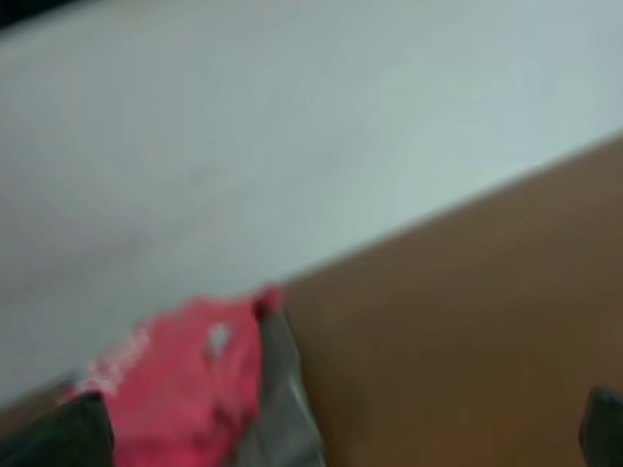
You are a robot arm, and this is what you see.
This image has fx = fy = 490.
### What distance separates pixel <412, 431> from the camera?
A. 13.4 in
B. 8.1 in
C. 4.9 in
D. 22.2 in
A.

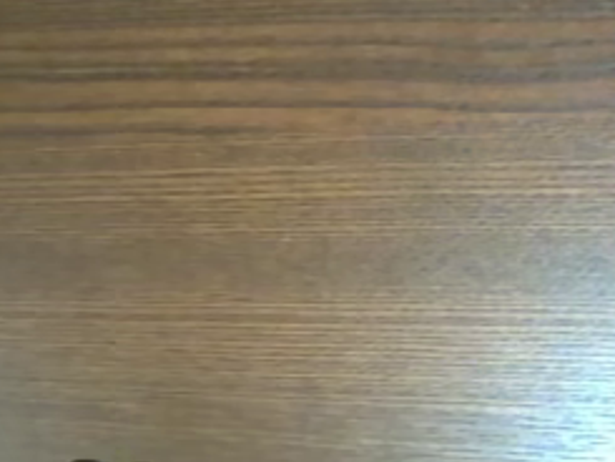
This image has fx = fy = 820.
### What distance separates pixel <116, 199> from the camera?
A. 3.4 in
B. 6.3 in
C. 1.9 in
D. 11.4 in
D.

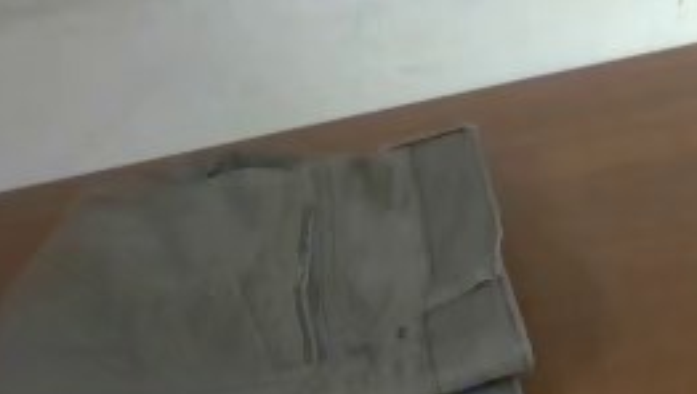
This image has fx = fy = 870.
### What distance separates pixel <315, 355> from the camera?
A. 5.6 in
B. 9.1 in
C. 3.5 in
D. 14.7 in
D.

